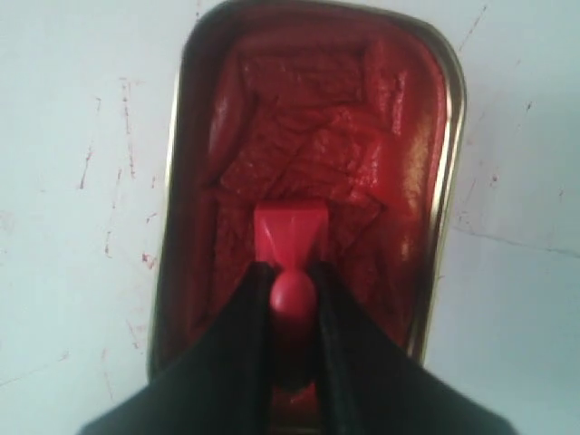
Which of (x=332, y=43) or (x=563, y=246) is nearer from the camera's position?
(x=332, y=43)

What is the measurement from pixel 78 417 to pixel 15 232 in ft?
0.29

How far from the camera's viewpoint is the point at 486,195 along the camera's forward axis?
190 millimetres

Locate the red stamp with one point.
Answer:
[290, 231]

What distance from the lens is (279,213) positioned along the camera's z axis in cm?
11.5

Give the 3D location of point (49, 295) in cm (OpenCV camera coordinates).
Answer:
(-10.5, 4.2, 19.8)

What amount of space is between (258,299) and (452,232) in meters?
0.12

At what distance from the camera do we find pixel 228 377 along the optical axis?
0.07 metres

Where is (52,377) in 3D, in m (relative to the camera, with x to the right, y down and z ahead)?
(-0.106, 0.080, 0.202)

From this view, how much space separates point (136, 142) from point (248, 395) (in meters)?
0.14

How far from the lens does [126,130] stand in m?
0.19

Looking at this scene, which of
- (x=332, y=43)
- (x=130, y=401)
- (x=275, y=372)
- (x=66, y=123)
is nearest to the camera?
(x=130, y=401)

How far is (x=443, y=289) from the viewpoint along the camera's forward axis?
0.20 m

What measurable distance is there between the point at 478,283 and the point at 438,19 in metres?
0.11

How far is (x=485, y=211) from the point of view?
191mm

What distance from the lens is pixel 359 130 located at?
0.17m

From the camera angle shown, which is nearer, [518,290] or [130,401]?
[130,401]

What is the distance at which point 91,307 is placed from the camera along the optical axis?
0.650 ft
